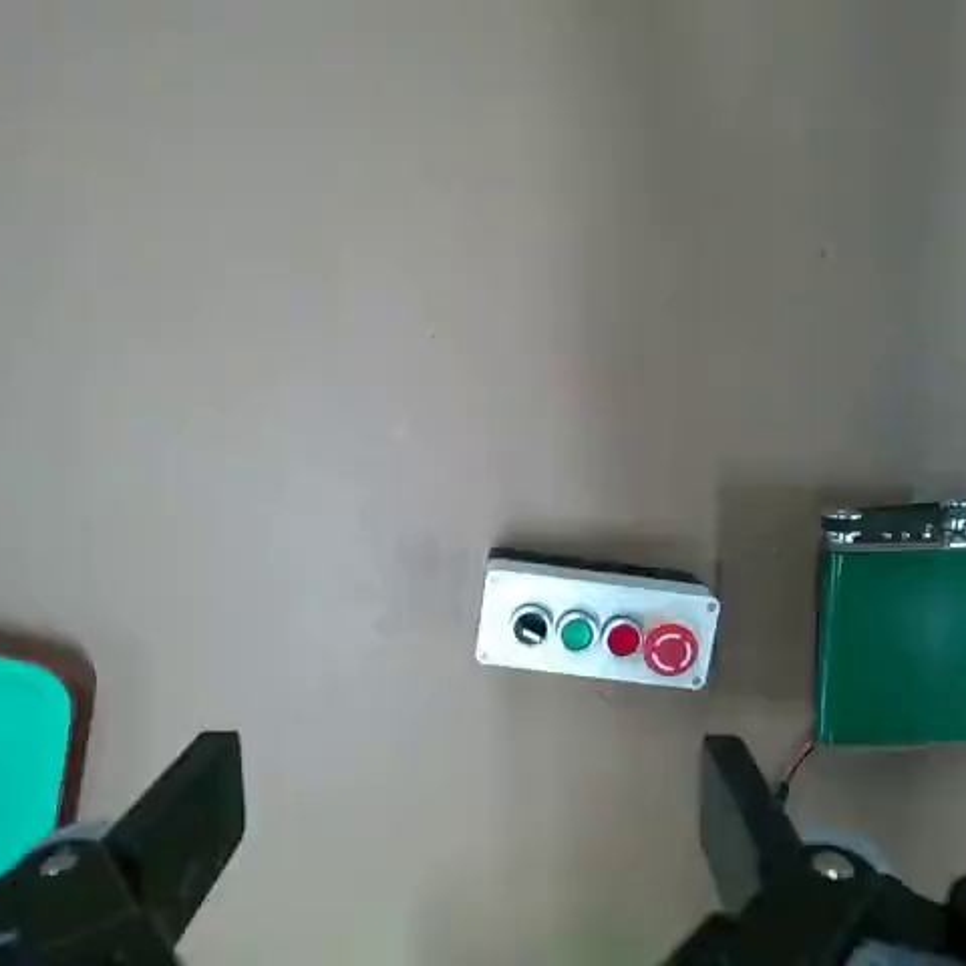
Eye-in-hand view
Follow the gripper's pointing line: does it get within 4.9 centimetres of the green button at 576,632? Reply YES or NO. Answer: NO
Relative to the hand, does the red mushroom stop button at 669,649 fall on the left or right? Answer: right
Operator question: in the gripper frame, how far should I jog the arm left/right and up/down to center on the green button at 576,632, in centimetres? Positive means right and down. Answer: [4.3, 9.8]
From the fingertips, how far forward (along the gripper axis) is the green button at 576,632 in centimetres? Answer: 39.0
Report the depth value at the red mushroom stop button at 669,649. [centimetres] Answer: 54.8
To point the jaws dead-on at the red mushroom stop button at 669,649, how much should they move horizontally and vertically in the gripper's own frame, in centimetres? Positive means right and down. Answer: [10.7, 10.7]
